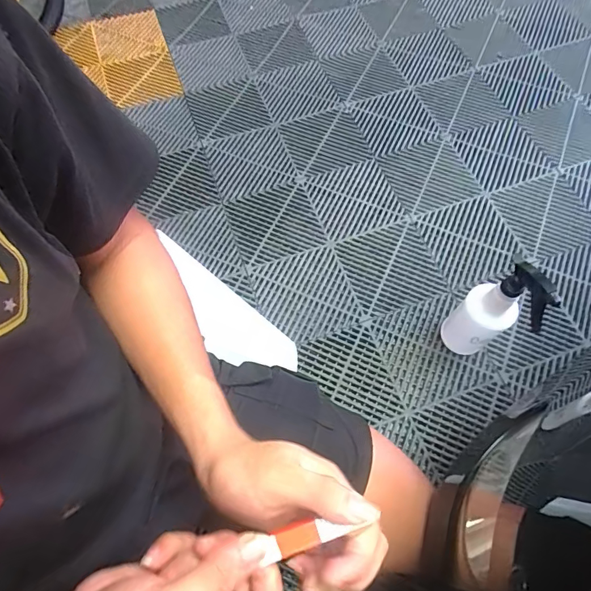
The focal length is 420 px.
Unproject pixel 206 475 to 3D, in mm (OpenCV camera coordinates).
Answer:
(-62, 125, 292)

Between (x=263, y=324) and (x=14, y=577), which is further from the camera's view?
(x=263, y=324)

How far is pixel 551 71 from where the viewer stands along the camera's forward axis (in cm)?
113.6

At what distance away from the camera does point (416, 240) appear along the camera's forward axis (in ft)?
3.092

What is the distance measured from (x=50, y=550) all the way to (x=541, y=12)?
1.641 m

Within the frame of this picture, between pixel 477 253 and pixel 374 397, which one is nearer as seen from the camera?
pixel 374 397

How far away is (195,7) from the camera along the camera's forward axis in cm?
133.3

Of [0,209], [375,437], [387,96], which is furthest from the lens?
[387,96]

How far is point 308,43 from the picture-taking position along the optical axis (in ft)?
4.058

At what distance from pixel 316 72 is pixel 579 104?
2.273ft

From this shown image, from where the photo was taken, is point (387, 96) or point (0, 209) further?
point (387, 96)

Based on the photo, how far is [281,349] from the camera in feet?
2.632

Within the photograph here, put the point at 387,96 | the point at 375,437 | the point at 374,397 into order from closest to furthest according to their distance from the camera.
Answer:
the point at 375,437, the point at 374,397, the point at 387,96

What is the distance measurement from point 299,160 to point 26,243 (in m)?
0.879

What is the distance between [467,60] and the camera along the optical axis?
1.167 m

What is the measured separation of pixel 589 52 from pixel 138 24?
1293 millimetres

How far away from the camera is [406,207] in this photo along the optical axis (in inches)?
38.21

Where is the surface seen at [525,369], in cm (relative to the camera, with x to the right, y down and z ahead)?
(44.5, 14.3, 81.3)

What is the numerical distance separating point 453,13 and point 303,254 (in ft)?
3.179

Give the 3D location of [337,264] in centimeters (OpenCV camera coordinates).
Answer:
(9.2, -6.9, 91.8)

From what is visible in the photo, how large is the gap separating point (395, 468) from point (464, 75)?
3.548ft

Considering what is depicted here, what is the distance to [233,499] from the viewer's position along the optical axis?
0.267 metres

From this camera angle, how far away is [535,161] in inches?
40.20
